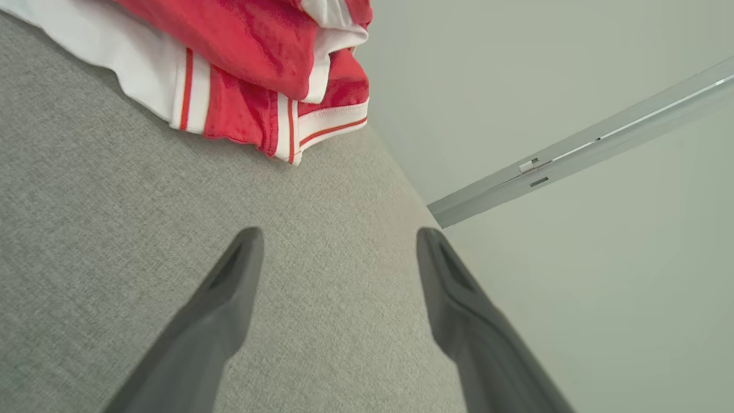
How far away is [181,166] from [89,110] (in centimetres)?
5.0

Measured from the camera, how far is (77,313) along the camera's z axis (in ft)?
0.449

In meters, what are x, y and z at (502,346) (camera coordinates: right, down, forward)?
(0.025, 0.025, 0.072)

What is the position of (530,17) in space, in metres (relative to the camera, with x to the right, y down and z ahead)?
(0.270, -0.313, 0.674)

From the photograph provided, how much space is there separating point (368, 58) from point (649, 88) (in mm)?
489

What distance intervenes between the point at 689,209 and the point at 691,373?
519 mm

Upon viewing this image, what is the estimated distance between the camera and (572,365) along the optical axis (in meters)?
1.074

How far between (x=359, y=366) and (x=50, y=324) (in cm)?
17.6

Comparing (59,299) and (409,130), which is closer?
(59,299)

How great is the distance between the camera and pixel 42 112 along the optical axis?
153 millimetres

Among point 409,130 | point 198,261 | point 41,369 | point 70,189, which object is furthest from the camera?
point 409,130

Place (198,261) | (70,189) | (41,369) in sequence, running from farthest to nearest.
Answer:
1. (198,261)
2. (70,189)
3. (41,369)

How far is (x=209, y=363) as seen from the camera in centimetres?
6.9

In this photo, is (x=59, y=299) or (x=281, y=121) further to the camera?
(x=281, y=121)

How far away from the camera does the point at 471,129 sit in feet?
2.566

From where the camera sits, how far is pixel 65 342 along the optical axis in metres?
0.130

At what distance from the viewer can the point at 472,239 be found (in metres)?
0.916

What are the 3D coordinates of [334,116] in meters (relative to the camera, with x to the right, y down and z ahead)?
(-0.025, -0.070, 0.300)

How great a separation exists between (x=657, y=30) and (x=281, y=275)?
75.2 cm

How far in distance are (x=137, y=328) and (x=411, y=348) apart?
21.4 centimetres

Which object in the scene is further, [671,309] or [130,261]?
[671,309]

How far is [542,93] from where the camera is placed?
0.733 metres

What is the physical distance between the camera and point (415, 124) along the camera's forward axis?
0.792m
